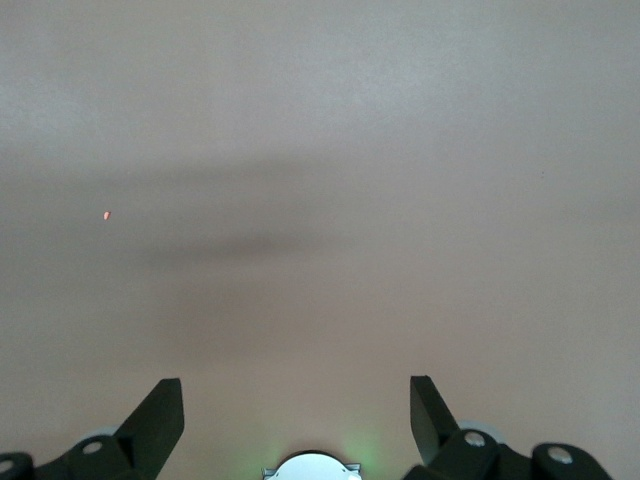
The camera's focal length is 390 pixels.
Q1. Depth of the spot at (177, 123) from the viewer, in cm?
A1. About 54.2 cm

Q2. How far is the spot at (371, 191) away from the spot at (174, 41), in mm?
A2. About 337 mm

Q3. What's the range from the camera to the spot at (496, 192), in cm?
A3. About 57.6 cm

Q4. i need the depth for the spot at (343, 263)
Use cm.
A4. About 60.8 cm

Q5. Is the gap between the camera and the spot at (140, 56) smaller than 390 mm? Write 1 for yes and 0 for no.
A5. 0

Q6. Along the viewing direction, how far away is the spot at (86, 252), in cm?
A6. About 59.9 cm

